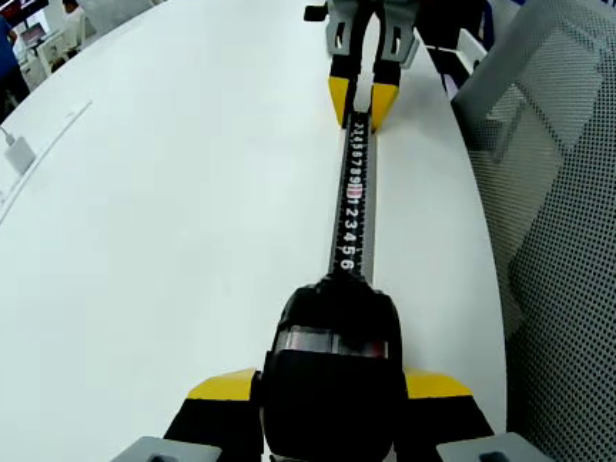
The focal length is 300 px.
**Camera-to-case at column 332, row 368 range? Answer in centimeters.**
around 8.2 centimetres

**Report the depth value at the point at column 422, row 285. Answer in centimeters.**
around 18.1 centimetres

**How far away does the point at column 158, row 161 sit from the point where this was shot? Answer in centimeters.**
around 27.8 centimetres

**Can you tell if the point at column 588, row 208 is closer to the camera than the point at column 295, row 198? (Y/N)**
Y

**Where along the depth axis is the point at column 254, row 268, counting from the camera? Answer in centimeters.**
around 20.0 centimetres

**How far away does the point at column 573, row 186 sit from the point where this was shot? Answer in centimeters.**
around 14.9 centimetres

